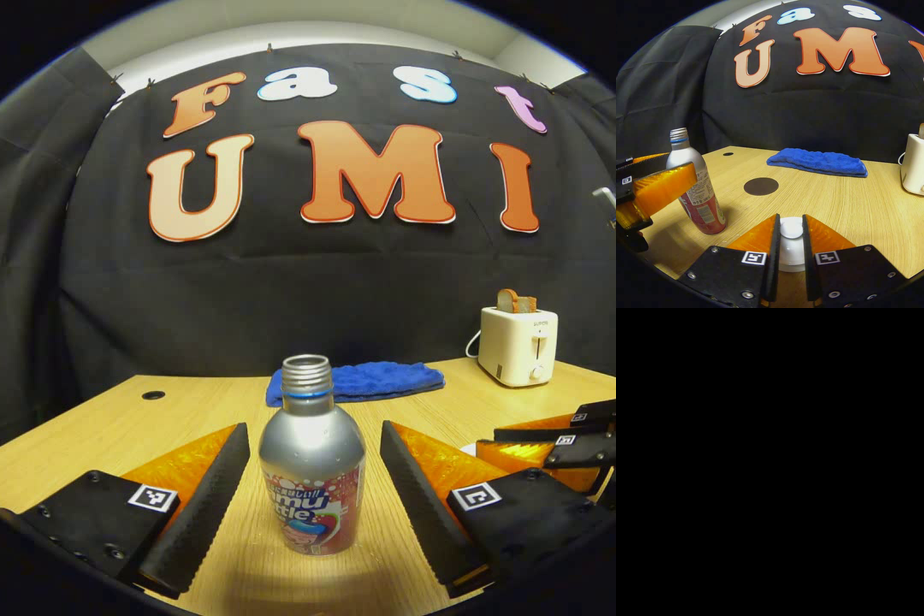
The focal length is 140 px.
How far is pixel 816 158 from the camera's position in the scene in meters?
0.48

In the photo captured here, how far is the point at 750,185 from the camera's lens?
1.210ft

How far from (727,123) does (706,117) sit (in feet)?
0.82

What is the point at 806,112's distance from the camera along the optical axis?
532 millimetres

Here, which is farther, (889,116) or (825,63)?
(825,63)

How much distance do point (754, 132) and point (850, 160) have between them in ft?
1.66

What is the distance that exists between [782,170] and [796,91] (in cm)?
37.7

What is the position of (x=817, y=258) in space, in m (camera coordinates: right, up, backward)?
(0.026, -0.074, -0.057)

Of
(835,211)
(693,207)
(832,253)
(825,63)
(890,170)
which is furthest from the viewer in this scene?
(825,63)

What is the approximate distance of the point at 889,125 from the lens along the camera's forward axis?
342 mm

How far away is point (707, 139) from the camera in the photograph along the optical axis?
97.4 cm

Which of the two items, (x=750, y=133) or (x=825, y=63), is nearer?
(x=825, y=63)

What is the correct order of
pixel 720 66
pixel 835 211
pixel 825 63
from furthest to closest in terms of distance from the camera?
pixel 720 66 → pixel 825 63 → pixel 835 211

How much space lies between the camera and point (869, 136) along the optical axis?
41.3cm

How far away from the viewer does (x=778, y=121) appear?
2.047 feet

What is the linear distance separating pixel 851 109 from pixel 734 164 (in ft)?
1.70

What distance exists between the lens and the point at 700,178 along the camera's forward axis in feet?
0.54

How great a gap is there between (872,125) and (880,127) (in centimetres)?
3.6

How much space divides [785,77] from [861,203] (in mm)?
604

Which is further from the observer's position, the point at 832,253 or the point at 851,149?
the point at 851,149

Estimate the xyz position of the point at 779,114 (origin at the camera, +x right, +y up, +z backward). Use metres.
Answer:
(0.039, 0.208, -0.608)

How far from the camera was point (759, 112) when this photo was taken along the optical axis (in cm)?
66.6

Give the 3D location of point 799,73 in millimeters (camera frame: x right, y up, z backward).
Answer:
(109, 388, -476)
